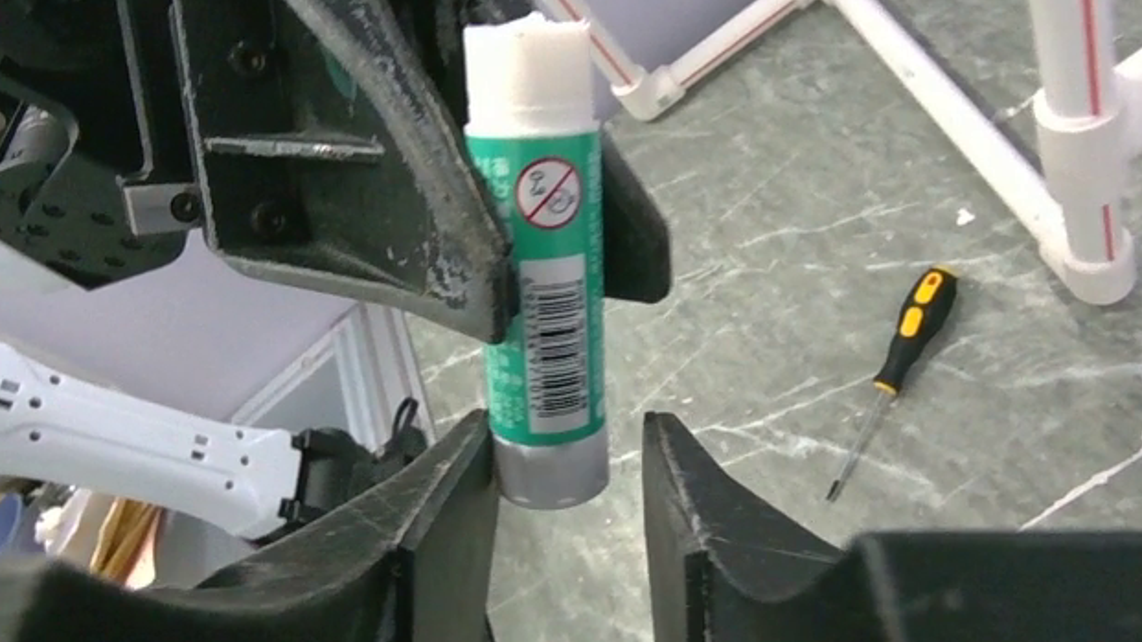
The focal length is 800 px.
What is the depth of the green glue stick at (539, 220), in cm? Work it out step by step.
Physical span: about 7.2 cm
Edge pixels: (523, 19), (563, 507)
Span in the image = sqrt((563 - 523)^2 + (507 - 19)^2) = 490 px
Distance = focal length * physical span / span in the image = 800 * 7.2 / 490 = 11.8 cm
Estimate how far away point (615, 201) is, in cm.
12.6
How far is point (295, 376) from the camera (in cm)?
85.6
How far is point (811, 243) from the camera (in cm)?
57.8
